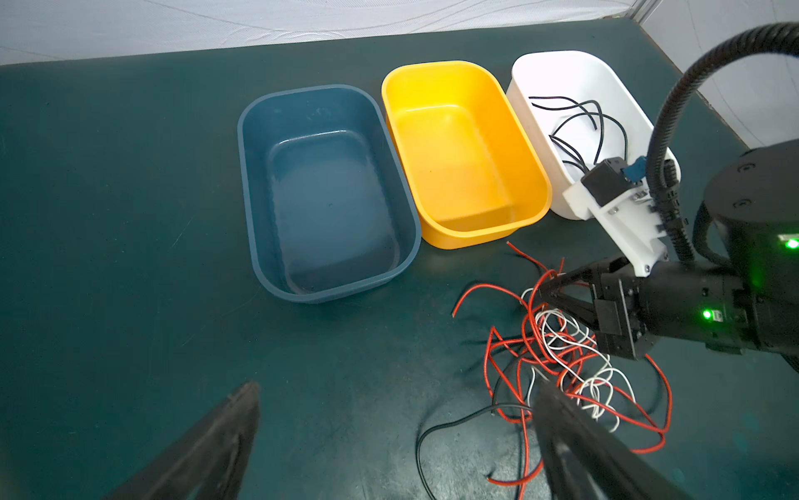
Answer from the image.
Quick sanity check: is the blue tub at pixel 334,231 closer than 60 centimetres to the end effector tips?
Yes
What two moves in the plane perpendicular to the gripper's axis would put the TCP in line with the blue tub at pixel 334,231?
6.9 centimetres left, then 5.6 centimetres down
